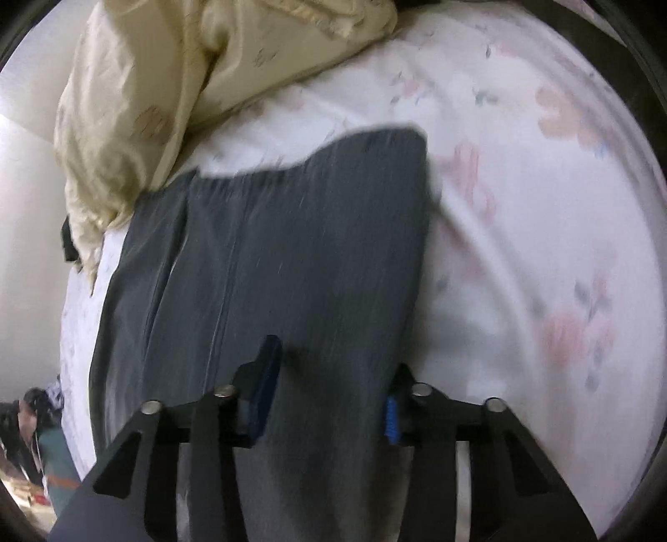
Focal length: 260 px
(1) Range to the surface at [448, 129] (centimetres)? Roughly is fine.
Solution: about 13 centimetres
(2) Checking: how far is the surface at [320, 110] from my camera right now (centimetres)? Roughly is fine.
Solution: about 18 centimetres
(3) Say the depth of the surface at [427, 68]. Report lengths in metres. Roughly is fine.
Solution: about 0.15 metres
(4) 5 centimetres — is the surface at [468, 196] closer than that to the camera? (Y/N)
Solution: N
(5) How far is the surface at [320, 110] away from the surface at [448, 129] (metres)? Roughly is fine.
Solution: about 0.11 metres
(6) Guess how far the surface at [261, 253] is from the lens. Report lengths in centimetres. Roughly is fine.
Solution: about 15 centimetres
